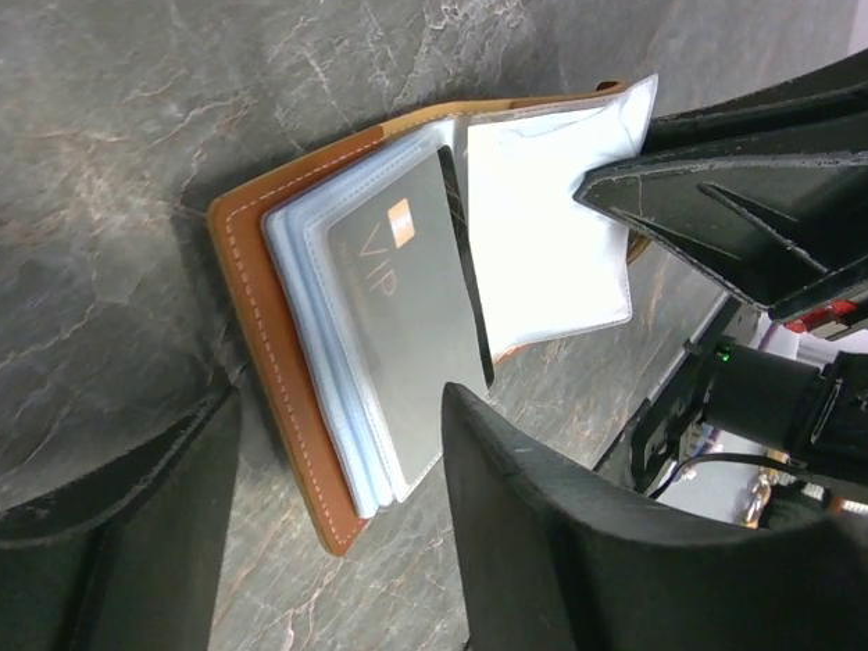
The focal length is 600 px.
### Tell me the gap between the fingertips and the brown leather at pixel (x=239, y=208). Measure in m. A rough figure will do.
0.05 m.

